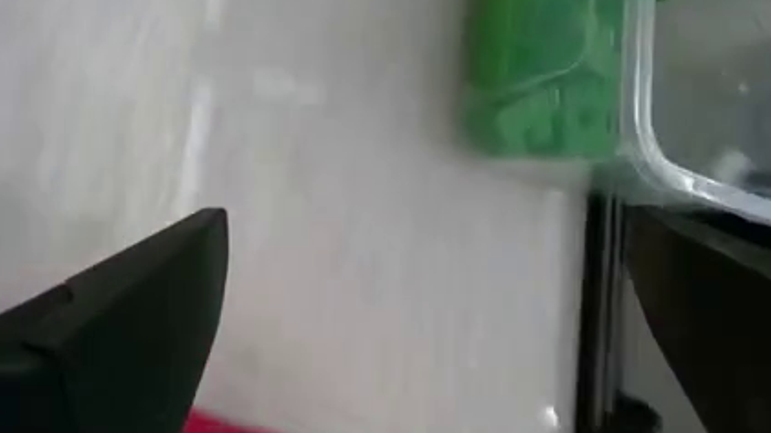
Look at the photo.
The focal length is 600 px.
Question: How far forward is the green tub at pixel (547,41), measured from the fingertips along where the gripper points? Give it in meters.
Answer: 0.264 meters

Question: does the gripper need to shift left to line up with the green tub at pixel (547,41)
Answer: No

